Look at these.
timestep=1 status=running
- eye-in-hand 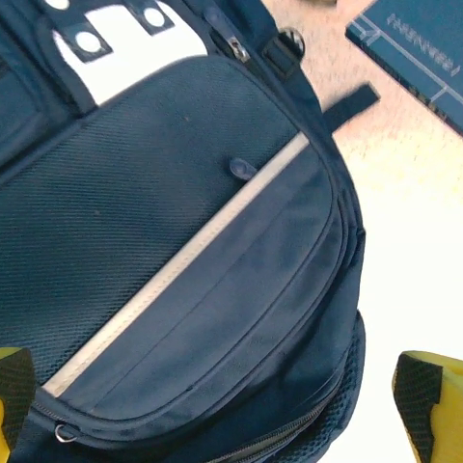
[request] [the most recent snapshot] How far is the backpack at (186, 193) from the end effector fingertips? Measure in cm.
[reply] 15.8
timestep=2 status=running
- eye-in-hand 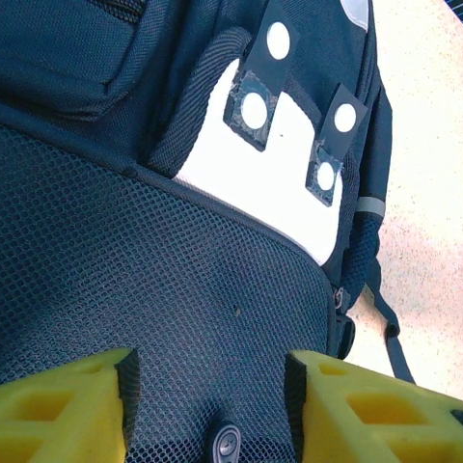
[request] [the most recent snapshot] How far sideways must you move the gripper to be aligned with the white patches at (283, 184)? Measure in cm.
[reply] 2.9 right
